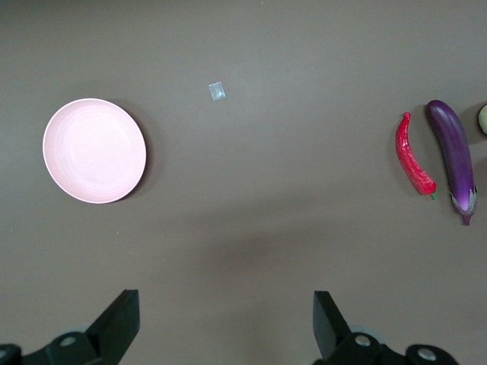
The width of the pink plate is 200 mm.
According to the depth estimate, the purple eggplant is 519 mm from the camera.
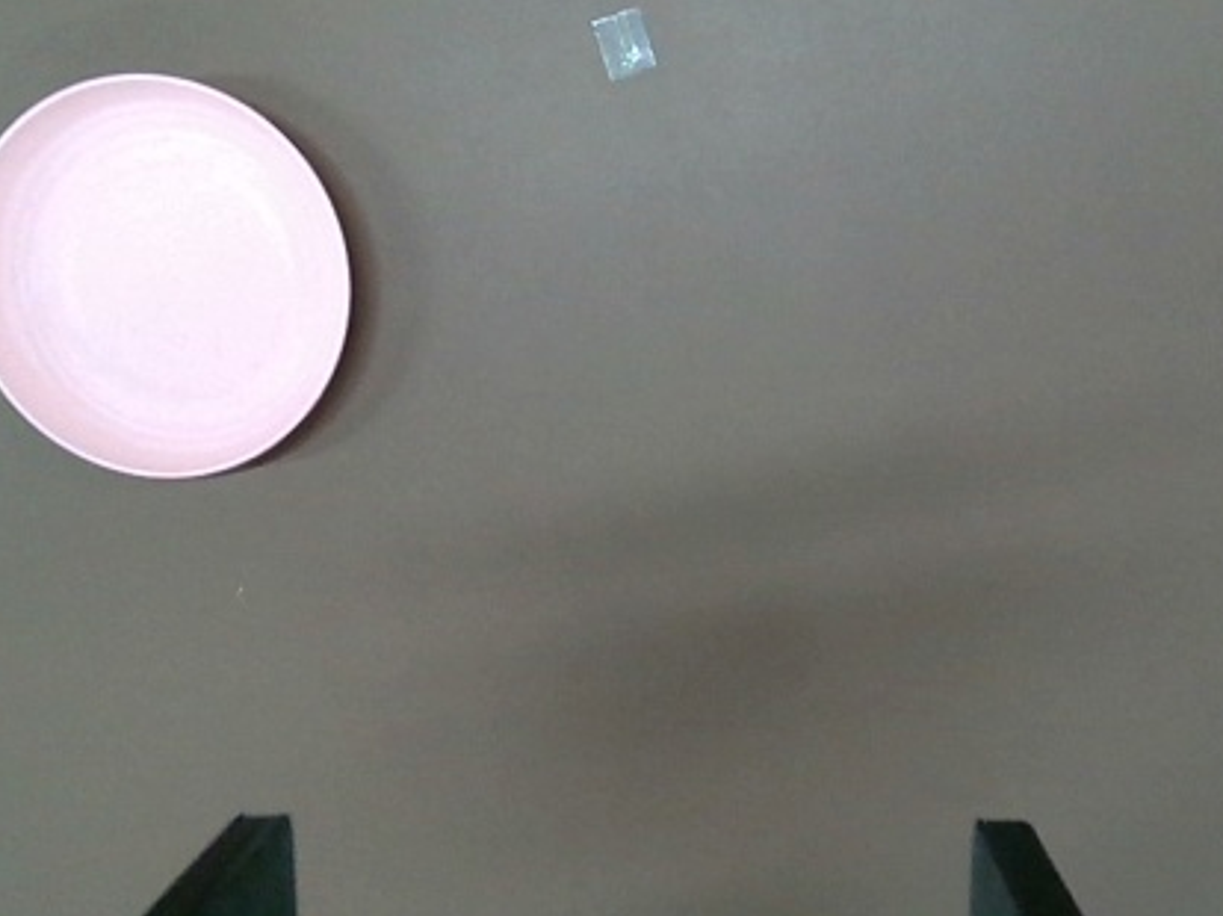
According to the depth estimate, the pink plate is 575 mm from the camera.
